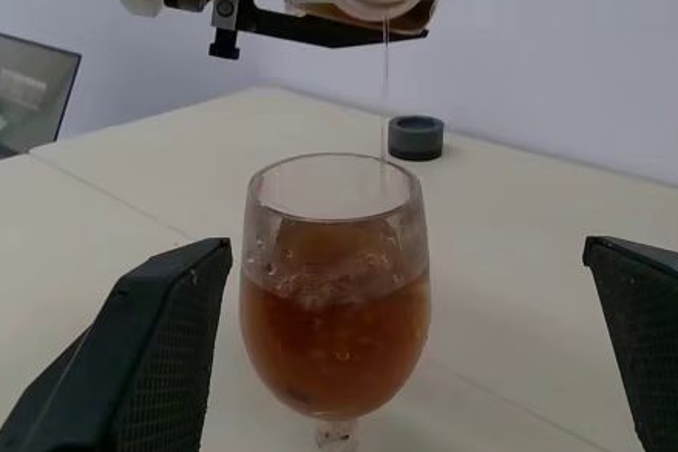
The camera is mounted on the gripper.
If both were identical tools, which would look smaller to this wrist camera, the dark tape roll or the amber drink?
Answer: the dark tape roll
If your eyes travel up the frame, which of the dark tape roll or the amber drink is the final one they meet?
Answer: the dark tape roll
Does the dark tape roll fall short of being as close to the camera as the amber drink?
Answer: yes
